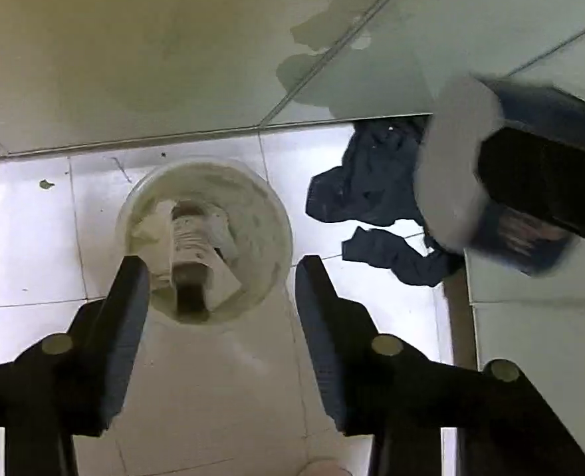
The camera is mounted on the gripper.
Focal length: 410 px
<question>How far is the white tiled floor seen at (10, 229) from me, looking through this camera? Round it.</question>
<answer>Around 45 centimetres.</answer>
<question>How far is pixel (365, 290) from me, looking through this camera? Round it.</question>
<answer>Around 64 centimetres.</answer>
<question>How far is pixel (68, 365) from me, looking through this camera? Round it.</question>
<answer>Around 7 centimetres.</answer>
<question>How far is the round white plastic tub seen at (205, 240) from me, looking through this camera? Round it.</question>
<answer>Around 45 centimetres.</answer>
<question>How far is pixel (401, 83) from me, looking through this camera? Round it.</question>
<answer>Around 47 centimetres.</answer>
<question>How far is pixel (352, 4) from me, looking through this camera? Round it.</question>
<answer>Around 26 centimetres.</answer>
